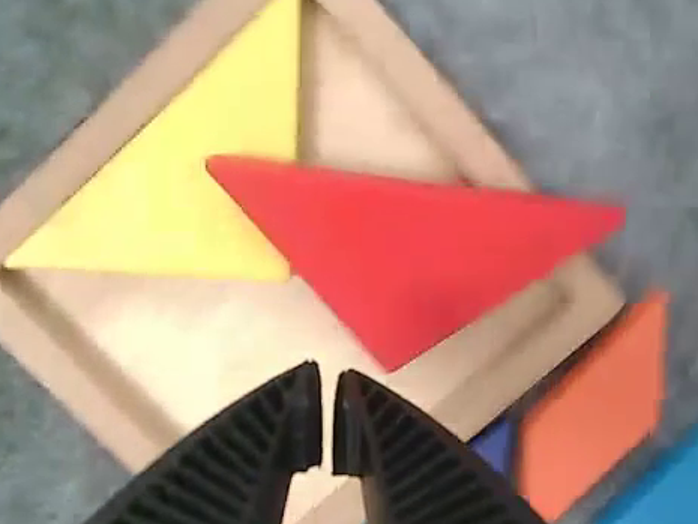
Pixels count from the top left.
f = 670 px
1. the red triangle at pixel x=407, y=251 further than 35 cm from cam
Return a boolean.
False
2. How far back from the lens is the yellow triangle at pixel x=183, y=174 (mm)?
Approximately 161 mm.
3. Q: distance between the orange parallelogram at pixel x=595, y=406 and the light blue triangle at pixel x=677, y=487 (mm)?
Approximately 33 mm.
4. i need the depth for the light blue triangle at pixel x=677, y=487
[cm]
Approximately 17.6 cm.
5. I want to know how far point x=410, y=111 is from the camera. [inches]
Approximately 6.5 in.
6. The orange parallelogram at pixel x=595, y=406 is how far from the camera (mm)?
Approximately 171 mm.
